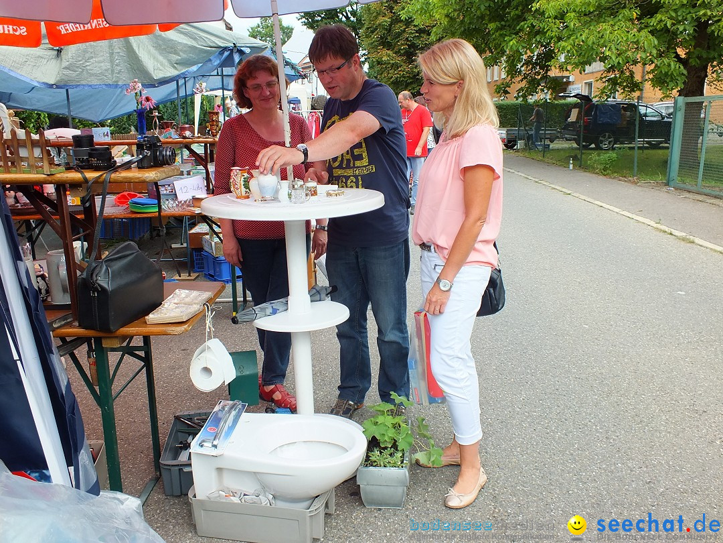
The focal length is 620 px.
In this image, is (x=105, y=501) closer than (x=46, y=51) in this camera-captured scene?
Yes

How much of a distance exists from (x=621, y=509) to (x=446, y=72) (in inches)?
76.1

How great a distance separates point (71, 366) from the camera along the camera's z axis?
4215mm

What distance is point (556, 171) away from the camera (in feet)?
50.9

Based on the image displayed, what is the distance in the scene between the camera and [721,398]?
11.7 feet

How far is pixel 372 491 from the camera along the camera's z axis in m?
2.60

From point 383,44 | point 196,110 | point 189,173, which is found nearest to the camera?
point 189,173

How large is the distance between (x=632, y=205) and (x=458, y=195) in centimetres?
872

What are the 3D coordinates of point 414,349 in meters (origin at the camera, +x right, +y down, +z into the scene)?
(0.25, 0.37, 2.93)

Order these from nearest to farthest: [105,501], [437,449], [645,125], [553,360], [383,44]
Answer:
[105,501], [437,449], [553,360], [645,125], [383,44]

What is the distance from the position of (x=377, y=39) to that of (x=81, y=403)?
3134 cm

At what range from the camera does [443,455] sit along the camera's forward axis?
9.55ft

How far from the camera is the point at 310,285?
5.31m

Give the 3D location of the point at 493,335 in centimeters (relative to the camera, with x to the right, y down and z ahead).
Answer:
(101, 49, 472)

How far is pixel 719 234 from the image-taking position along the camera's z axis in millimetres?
7852

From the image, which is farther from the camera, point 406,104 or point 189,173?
point 406,104

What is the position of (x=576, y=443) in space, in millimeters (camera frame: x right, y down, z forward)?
(1088, 868, 3117)

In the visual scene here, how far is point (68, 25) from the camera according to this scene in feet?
15.3

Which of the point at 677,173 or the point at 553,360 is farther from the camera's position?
the point at 677,173

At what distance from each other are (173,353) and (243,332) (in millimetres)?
604

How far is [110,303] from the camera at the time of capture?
7.38ft

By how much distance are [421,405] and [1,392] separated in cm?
221

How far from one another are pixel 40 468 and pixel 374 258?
161 centimetres
